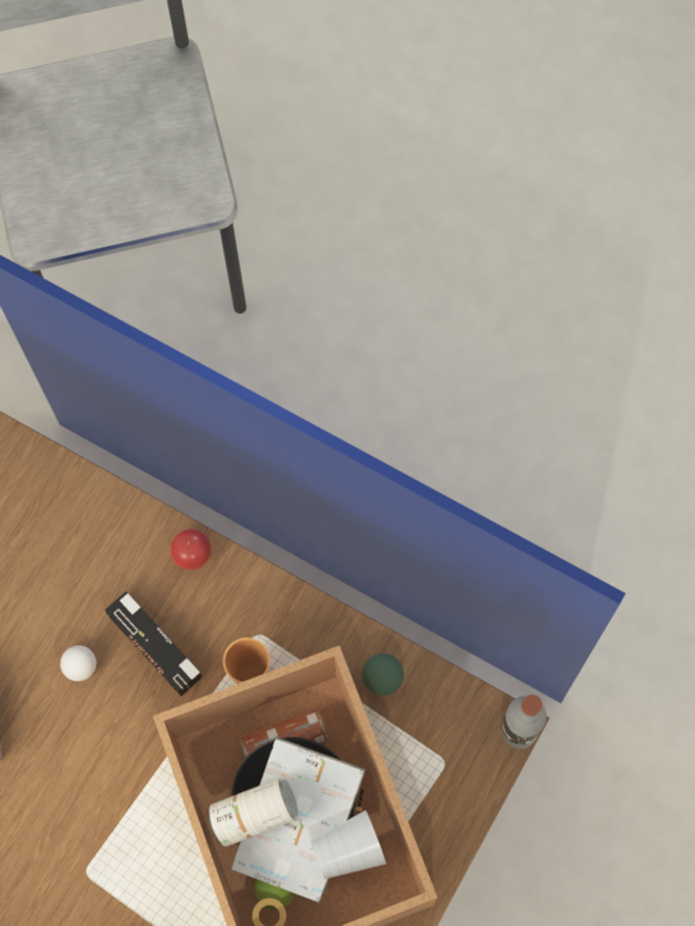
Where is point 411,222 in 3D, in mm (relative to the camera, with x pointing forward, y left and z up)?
(3856, -139, 522)

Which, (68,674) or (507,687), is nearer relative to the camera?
(68,674)

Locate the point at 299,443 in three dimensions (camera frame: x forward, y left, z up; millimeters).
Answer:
(2872, 77, 31)

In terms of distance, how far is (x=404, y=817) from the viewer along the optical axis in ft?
8.589

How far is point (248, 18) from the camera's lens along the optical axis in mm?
4016

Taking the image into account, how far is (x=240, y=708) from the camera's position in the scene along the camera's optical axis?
2.796 m

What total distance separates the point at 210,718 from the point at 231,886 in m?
0.261

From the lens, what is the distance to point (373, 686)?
280.0 centimetres

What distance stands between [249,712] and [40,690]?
33.9 cm

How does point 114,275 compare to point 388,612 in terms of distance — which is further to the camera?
point 114,275

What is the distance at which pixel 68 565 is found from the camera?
2918mm

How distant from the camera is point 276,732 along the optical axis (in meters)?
2.774

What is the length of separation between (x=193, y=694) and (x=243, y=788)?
0.184 meters

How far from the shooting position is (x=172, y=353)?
2849 millimetres

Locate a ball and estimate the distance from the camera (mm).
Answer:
(383, 674), 2791 mm

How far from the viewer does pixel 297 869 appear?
266.4 cm

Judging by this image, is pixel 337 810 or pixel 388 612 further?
pixel 388 612

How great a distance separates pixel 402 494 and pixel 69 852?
2.515ft
